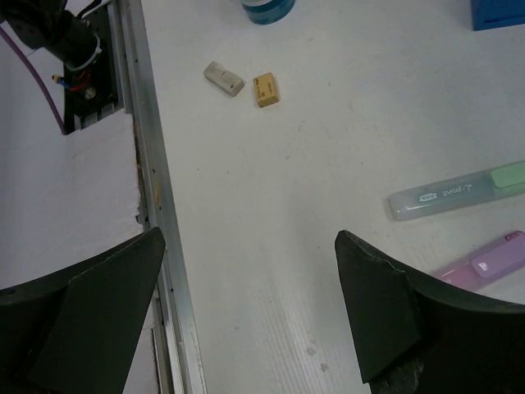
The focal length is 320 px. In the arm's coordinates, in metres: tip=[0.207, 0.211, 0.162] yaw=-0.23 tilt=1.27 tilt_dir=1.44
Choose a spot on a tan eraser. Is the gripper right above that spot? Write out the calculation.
Tan eraser: at (266, 89)
Going straight down, the gripper lands at: (308, 278)
Offset right in the image: about -0.034 m
Offset up in the image: about 0.197 m
Image right, in the arm's axes = (cos(yaw), sin(yaw)) = (cos(-0.23), sin(-0.23)) = (0.974, -0.228)
Image up, in the arm's axes = (-sin(yaw), cos(yaw)) = (0.228, 0.974)
Move = offset right * image right + offset up * image up = -0.034 * (0.974, -0.228) + 0.197 * (0.228, 0.974) = (0.012, 0.200) m
Goal = tip + move = (0.207, 0.211) + (0.012, 0.200) = (0.219, 0.411) m
Length of the move = sqrt(0.012^2 + 0.200^2) = 0.200 m
Lined up (within 0.02 m)? 0.200 >= 0.02, so no
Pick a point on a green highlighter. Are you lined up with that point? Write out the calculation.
Green highlighter: at (459, 193)
Going straight down, the gripper lands at: (308, 278)
Offset right in the image: about 0.125 m
Offset up in the image: about 0.058 m
Image right, in the arm's axes = (cos(yaw), sin(yaw)) = (cos(-0.23), sin(-0.23)) = (0.974, -0.228)
Image up, in the arm's axes = (-sin(yaw), cos(yaw)) = (0.228, 0.974)
Move = offset right * image right + offset up * image up = 0.125 * (0.974, -0.228) + 0.058 * (0.228, 0.974) = (0.135, 0.028) m
Goal = tip + move = (0.207, 0.211) + (0.135, 0.028) = (0.342, 0.239) m
Length of the move = sqrt(0.135^2 + 0.028^2) = 0.138 m
Lined up (within 0.02 m)? 0.138 >= 0.02, so no
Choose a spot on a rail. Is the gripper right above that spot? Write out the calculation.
Rail: at (156, 164)
Going straight down, the gripper lands at: (308, 278)
Offset right in the image: about -0.184 m
Offset up in the image: about 0.144 m
Image right, in the arm's axes = (cos(yaw), sin(yaw)) = (cos(-0.23), sin(-0.23)) = (0.974, -0.228)
Image up, in the arm's axes = (-sin(yaw), cos(yaw)) = (0.228, 0.974)
Move = offset right * image right + offset up * image up = -0.184 * (0.974, -0.228) + 0.144 * (0.228, 0.974) = (-0.146, 0.182) m
Goal = tip + move = (0.207, 0.211) + (-0.146, 0.182) = (0.061, 0.393) m
Length of the move = sqrt((-0.146)^2 + 0.182^2) = 0.233 m
Lined up (within 0.02 m)? 0.233 >= 0.02, so no
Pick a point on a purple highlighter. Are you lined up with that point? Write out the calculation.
Purple highlighter: at (484, 258)
Going straight down, the gripper lands at: (308, 278)
Offset right in the image: about 0.130 m
Offset up in the image: about 0.006 m
Image right, in the arm's axes = (cos(yaw), sin(yaw)) = (cos(-0.23), sin(-0.23)) = (0.974, -0.228)
Image up, in the arm's axes = (-sin(yaw), cos(yaw)) = (0.228, 0.974)
Move = offset right * image right + offset up * image up = 0.130 * (0.974, -0.228) + 0.006 * (0.228, 0.974) = (0.128, -0.024) m
Goal = tip + move = (0.207, 0.211) + (0.128, -0.024) = (0.335, 0.187) m
Length of the move = sqrt(0.128^2 + (-0.024)^2) = 0.130 m
Lined up (within 0.02 m)? 0.130 >= 0.02, so no
